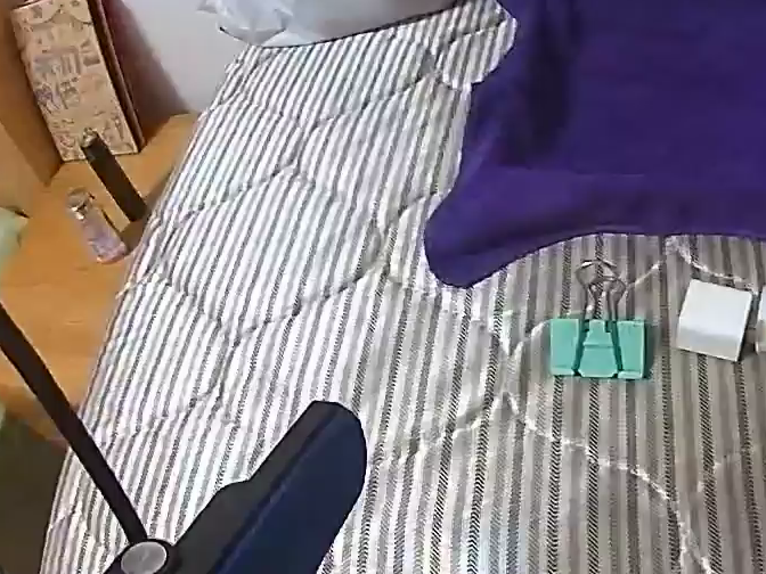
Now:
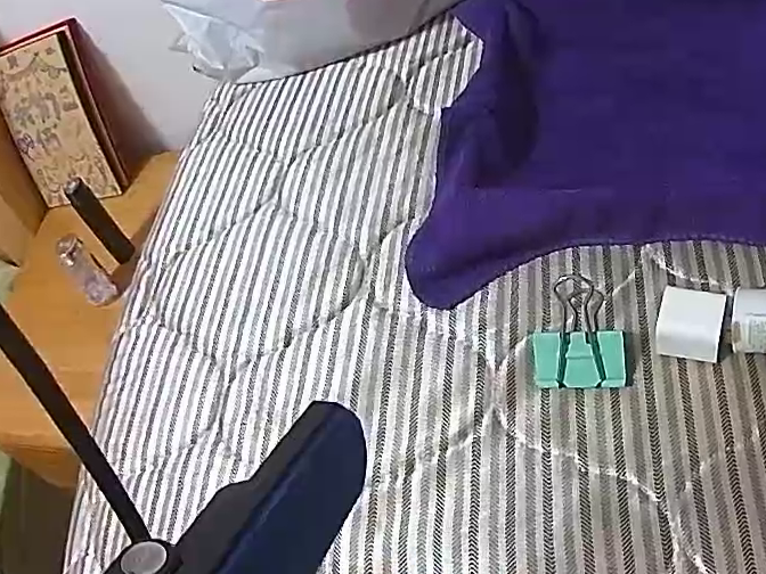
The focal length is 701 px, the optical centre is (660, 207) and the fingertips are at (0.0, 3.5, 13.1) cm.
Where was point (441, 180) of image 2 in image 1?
[466, 157]
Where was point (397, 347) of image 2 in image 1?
[409, 323]
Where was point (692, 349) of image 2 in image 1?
[713, 345]
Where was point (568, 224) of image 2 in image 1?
[593, 210]
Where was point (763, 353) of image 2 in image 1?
out of view
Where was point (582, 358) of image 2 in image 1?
[600, 347]
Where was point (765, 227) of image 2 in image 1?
out of view
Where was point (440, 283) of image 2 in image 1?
[458, 260]
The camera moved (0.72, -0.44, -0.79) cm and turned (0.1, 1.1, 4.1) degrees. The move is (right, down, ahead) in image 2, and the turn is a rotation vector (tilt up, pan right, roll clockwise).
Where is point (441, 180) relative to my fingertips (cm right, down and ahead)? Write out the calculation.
Match in image 1: (466, 157)
Lens distortion: small
Corrected for the turn = (466, 157) rotated by (-0.1, -1.1, -4.1) degrees = (448, 173)
Parallax in x = 448 - 441 = 7 px, too small to triangulate
Estimated depth: about 36.0 cm
Right of the camera: about -11.6 cm
Down from the camera: about -1.5 cm
Offset = (right, down, depth) - fingertips = (-11.6, -1.5, 36.0) - (0.0, 3.5, 13.1) = (-11.6, -5.0, 22.9) cm
Between the fingers? no
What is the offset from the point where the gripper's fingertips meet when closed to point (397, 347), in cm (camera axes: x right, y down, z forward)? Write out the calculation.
Match in image 1: (409, 323)
Lens distortion: too large to triangulate
Estimated depth: about 32.5 cm
Right of the camera: about -13.0 cm
Down from the camera: about 6.9 cm
Offset = (right, down, depth) - fingertips = (-13.0, 6.9, 32.5) - (0.0, 3.5, 13.1) = (-13.0, 3.4, 19.4) cm
Between the fingers? no
